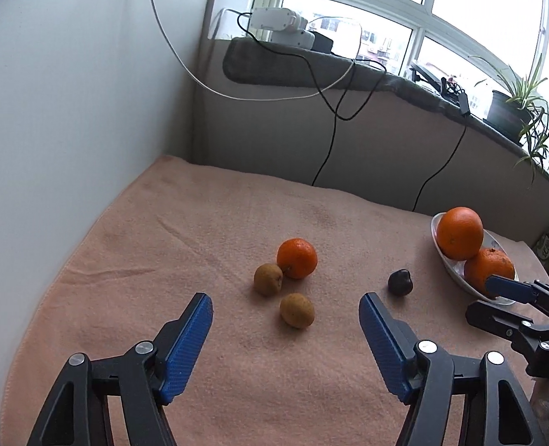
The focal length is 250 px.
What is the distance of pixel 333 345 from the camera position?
0.606ft

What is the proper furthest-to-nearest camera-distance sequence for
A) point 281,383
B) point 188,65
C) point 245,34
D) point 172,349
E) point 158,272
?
point 245,34
point 188,65
point 158,272
point 281,383
point 172,349

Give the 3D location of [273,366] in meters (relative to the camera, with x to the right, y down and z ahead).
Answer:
(-0.002, 0.103, 0.162)

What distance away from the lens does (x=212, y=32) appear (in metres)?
0.35

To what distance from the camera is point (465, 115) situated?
373 mm

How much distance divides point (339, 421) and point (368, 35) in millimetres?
1348

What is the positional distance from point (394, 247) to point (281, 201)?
15.5cm

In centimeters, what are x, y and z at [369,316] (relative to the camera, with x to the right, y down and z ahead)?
(4.0, 3.9, 9.6)

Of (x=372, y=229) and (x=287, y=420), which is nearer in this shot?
(x=287, y=420)

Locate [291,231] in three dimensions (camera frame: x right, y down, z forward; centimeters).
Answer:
(1.9, 0.9, 28.4)

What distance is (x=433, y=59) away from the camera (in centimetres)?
89.2

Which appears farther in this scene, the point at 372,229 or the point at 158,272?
the point at 372,229

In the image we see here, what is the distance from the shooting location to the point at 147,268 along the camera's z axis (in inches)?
8.10

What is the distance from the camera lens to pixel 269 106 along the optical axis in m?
0.43

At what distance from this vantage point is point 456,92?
0.46 meters

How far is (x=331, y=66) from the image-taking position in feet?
1.23

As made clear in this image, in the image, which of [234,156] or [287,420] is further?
[234,156]

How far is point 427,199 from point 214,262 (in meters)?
0.51

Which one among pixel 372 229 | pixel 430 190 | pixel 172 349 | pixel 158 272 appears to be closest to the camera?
pixel 172 349

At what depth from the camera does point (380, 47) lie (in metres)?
0.93

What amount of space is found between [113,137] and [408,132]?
19.34 inches

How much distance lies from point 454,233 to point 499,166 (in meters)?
0.44

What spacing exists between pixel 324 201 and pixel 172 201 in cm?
19.5
